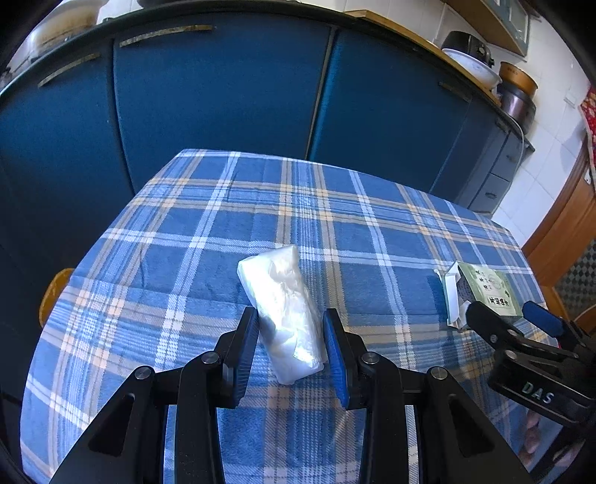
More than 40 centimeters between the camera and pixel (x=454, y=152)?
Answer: Yes.
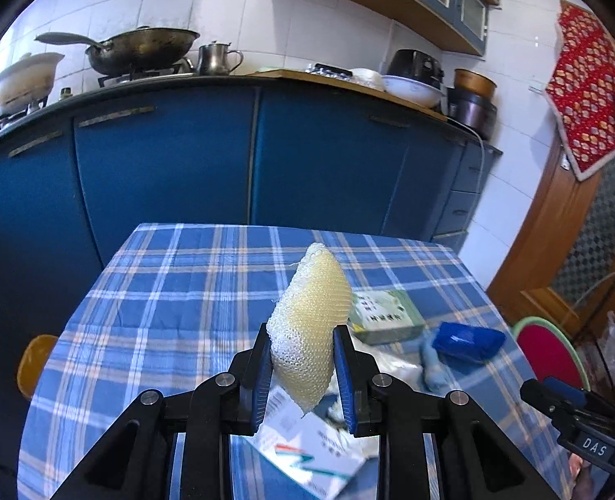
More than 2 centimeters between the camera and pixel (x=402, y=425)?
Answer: Yes.
